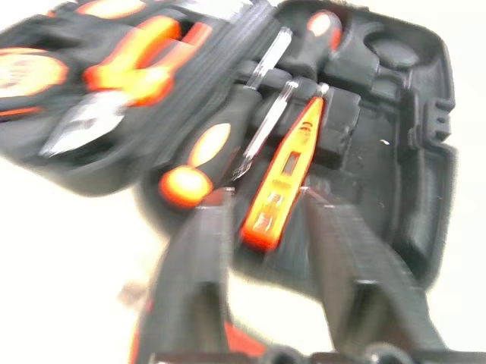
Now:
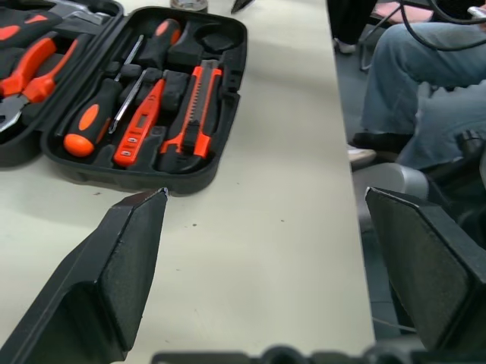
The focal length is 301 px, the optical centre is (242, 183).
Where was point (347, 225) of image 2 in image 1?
out of view
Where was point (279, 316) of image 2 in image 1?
out of view
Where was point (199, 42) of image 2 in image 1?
[371, 50]
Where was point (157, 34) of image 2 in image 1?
[313, 31]
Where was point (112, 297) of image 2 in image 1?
on the gripper
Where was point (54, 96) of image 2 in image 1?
[168, 100]
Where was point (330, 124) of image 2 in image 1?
out of view
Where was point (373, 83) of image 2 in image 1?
out of view
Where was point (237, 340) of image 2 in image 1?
out of view
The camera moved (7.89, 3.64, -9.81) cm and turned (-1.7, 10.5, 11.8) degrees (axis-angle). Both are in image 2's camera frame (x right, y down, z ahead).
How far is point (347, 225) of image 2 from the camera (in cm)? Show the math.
Same point in image 1: out of view, so can't triangulate
Depth by eye ≈ 23.3 cm
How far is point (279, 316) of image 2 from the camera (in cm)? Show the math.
Same point in image 1: out of view, so can't triangulate
Depth by eye ≈ 18.8 cm
